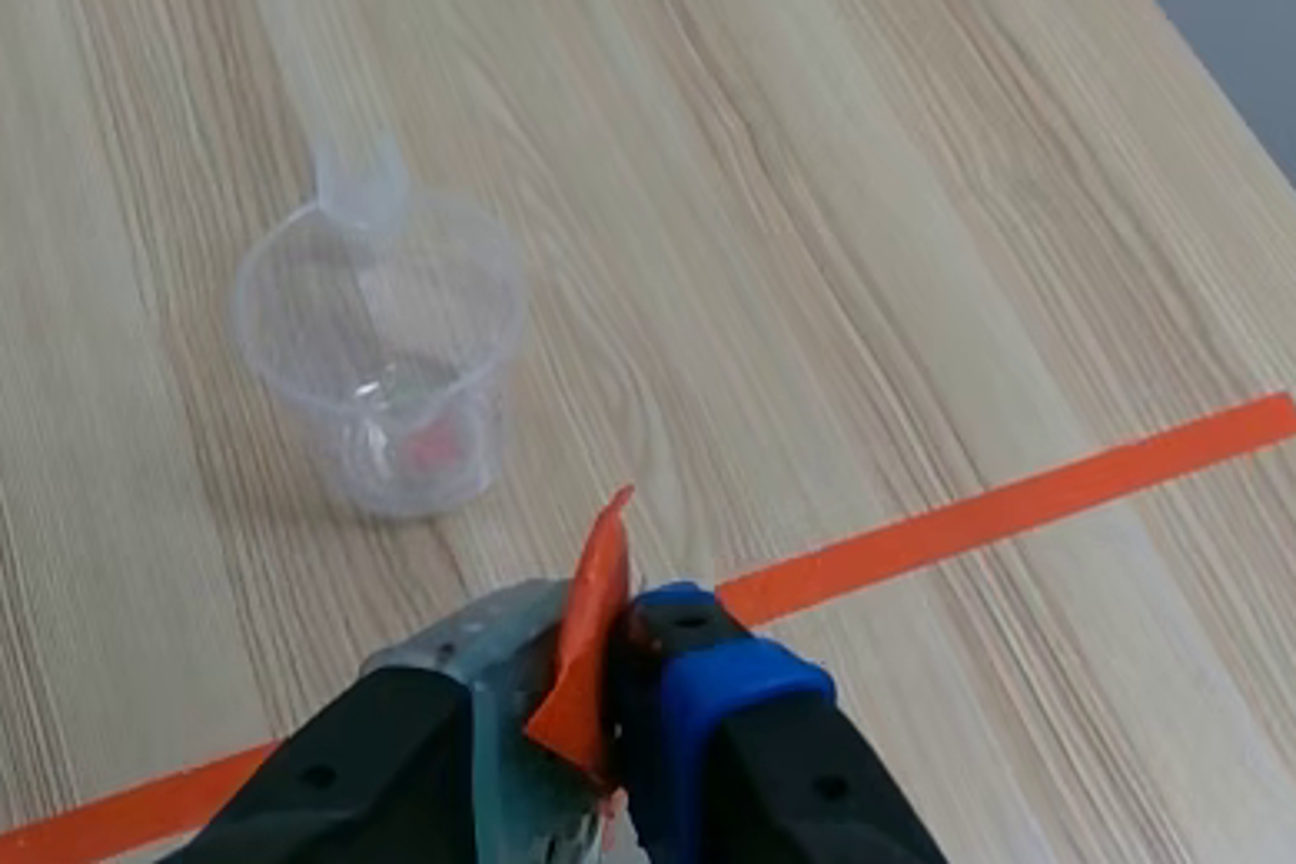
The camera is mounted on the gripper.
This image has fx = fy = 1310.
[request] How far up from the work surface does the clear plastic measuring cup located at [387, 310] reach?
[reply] 8.2 centimetres
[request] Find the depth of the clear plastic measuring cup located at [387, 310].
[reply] 51.5 centimetres
